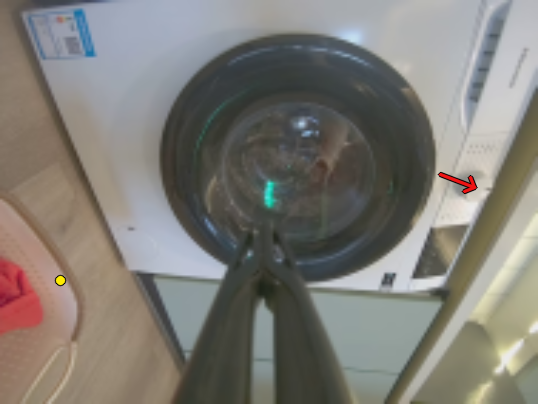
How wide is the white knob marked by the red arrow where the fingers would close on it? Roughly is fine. About 0.06 m across.
